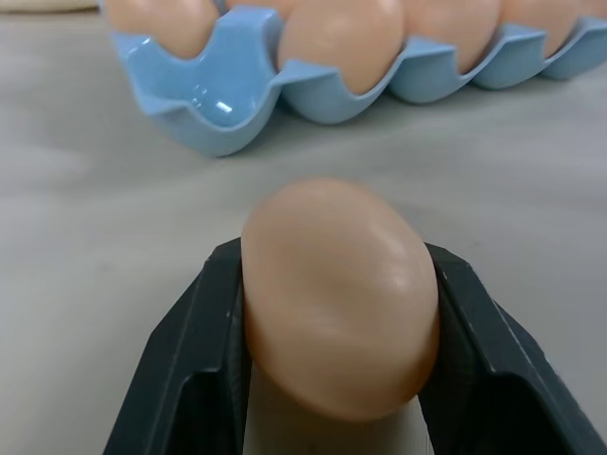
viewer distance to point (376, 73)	12.9 cm.
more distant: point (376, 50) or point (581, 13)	Point (581, 13).
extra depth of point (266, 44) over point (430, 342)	6.5 cm.
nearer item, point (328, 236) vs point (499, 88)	Point (328, 236).
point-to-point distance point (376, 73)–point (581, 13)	11.4 cm.
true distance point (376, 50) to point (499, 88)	8.3 cm.
